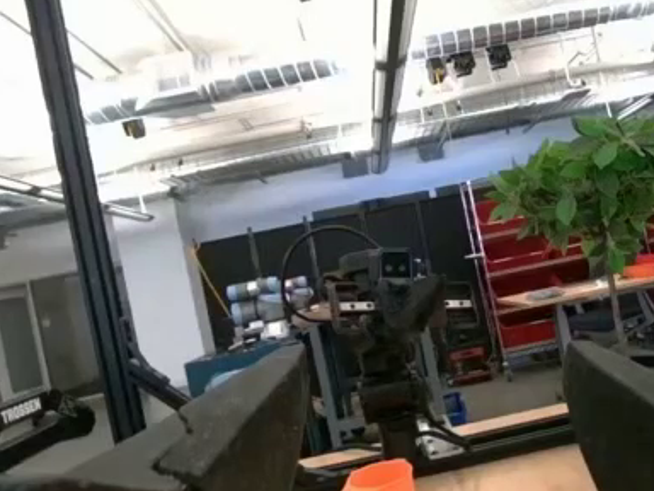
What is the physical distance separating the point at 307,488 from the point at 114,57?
391.5 cm

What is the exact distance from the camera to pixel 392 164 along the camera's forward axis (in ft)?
17.507

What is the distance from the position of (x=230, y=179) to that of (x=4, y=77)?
6.610 feet

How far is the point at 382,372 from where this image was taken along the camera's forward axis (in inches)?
28.78

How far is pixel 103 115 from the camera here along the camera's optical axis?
13.703 feet

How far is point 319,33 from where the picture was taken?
403.1 cm

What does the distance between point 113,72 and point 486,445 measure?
4.105 metres

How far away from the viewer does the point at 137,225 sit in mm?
5405

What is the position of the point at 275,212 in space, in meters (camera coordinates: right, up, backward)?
(-0.481, 0.313, -5.386)

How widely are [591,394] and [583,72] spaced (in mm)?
5372

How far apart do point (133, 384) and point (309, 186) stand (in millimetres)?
4674

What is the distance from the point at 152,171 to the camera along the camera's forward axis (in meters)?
5.327

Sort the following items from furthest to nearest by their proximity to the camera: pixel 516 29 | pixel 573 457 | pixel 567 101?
pixel 567 101 → pixel 516 29 → pixel 573 457

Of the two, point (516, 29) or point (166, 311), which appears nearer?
point (516, 29)

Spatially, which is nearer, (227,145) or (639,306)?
(639,306)

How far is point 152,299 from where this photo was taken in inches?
207.31

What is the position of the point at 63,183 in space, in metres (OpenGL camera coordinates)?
(-0.358, 0.084, -0.794)

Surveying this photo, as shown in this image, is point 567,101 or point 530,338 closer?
point 530,338

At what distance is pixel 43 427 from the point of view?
79.9 centimetres

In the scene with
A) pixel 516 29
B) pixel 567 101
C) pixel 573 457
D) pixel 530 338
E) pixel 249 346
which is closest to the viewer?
pixel 573 457

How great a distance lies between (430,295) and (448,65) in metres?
4.345

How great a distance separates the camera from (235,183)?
5.484m

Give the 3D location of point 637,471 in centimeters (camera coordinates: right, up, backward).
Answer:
(4.5, -3.3, -7.4)
